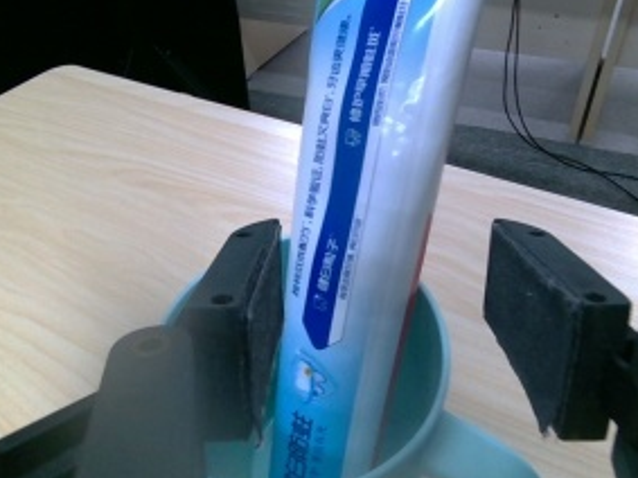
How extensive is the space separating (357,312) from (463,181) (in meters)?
0.224

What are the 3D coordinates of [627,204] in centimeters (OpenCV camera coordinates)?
(77.1, -8.7, 118.1)

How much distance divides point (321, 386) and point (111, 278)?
0.211m

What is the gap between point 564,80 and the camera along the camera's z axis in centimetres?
128.1

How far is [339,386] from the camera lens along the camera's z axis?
14.4 centimetres

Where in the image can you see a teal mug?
[406,431]

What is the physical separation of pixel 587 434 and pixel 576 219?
251 mm

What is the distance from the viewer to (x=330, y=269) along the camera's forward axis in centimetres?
13.8

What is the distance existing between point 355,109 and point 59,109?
0.450 metres

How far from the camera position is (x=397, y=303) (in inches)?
5.44

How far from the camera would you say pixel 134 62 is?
1.525 m

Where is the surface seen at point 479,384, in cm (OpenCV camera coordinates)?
(7.6, 6.9, 23.1)

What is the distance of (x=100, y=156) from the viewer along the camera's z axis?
0.414m

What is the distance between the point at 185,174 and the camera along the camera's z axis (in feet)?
1.247

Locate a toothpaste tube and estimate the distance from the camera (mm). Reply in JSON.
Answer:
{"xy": [377, 183], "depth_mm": 126}

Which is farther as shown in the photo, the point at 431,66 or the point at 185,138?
the point at 185,138

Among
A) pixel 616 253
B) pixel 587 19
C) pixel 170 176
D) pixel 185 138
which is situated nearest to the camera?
pixel 616 253

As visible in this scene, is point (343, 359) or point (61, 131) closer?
point (343, 359)

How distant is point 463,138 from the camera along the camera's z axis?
57.15 inches
